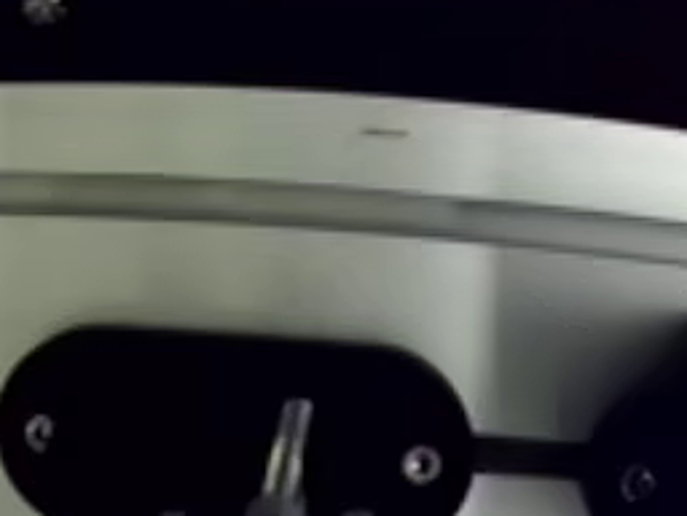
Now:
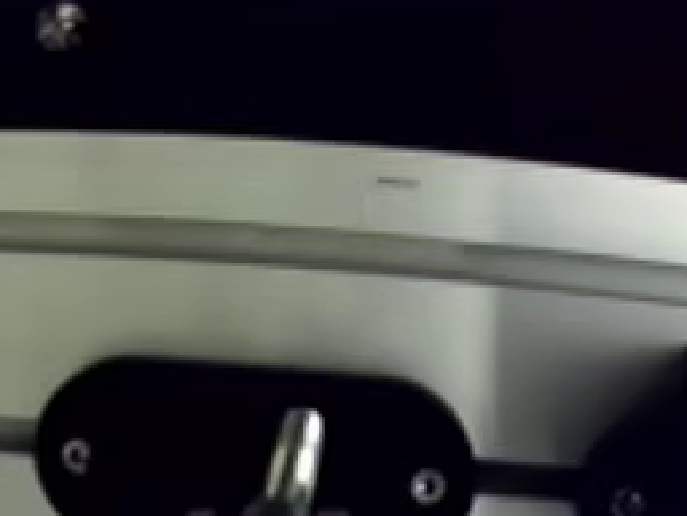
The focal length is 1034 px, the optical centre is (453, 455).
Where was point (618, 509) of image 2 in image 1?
[628, 488]
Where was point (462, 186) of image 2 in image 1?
[456, 138]
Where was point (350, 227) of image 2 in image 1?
[335, 182]
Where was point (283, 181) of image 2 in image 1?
[262, 133]
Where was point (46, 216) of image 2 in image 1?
[8, 175]
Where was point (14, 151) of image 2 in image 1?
out of view
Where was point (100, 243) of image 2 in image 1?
[65, 203]
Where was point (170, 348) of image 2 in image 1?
[140, 316]
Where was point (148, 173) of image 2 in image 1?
[116, 126]
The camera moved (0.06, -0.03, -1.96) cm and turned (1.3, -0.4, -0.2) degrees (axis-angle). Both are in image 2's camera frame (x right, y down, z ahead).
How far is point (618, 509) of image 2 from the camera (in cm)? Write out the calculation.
In image 1: (628, 488)
Lens distortion: small
Corrected for the turn = (628, 488) rotated by (-1.3, 0.4, 0.2) degrees = (635, 512)
Parallax in x = 635 - 618 = 17 px
Pixels from centre = 635 - 453 = 182 px
Depth = (focal length * move right - pixels from centre * move ahead) / parallax = (1034 * 0.06 - 182 * (-1.96)) / 17 = (62.04 - (-356.72)) / 17 = 418.76 / 17 = 24.6 cm
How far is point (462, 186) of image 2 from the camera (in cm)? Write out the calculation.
In image 1: (456, 138)
Lens distortion: too large to triangulate
Depth by eye: about 22.5 cm
